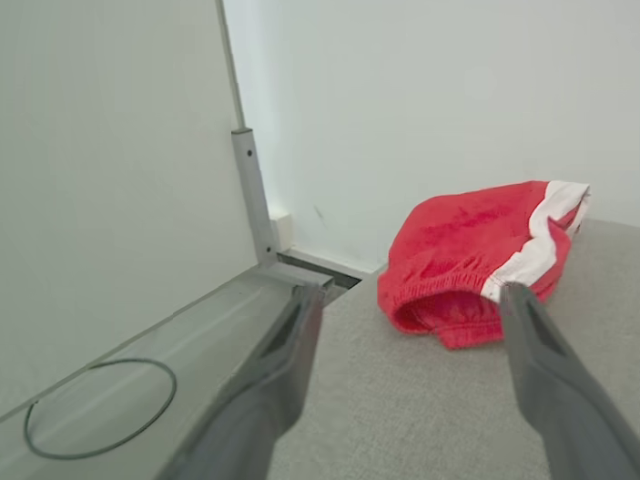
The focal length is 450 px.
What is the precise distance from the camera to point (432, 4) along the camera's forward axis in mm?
696

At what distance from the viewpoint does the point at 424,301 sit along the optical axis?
1.047ft

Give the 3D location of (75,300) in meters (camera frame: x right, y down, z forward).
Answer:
(-0.372, 0.096, 0.750)

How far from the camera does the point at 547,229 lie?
306 mm

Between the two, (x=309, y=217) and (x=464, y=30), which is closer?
(x=464, y=30)

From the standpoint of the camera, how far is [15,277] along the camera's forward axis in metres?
0.684

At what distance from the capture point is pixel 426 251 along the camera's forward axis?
0.342 meters

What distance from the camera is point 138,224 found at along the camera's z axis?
81.8 centimetres

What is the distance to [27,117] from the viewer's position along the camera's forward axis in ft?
2.218

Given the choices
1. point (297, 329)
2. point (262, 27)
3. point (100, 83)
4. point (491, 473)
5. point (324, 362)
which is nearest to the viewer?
point (297, 329)

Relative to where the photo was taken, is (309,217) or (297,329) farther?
(309,217)

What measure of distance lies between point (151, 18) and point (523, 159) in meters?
0.636

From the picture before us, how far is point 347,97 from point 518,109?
33.2 centimetres

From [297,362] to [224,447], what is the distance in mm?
21

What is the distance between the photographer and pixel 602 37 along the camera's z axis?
54.9cm

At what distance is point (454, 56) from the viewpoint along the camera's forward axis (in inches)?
27.46

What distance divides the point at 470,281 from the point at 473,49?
532 mm

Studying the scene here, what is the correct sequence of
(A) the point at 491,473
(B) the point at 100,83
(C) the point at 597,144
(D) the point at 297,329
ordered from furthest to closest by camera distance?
(B) the point at 100,83 → (C) the point at 597,144 → (A) the point at 491,473 → (D) the point at 297,329

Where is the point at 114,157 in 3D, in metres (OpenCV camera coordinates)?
(-0.315, -0.127, 0.772)

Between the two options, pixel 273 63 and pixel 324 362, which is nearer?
pixel 324 362

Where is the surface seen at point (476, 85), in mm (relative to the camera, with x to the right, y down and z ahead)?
(249, -247, 687)

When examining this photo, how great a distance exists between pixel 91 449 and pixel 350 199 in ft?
2.034

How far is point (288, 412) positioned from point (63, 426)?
82.4 centimetres
